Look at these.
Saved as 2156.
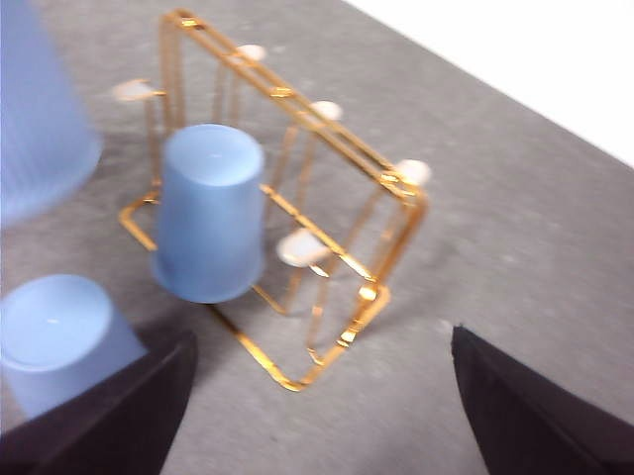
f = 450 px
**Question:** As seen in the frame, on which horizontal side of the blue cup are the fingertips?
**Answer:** right

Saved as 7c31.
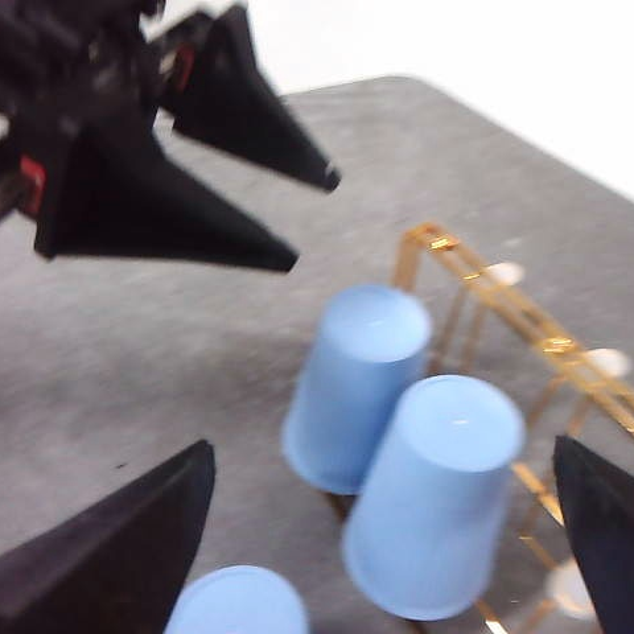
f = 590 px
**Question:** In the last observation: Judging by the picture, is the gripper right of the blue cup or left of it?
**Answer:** left

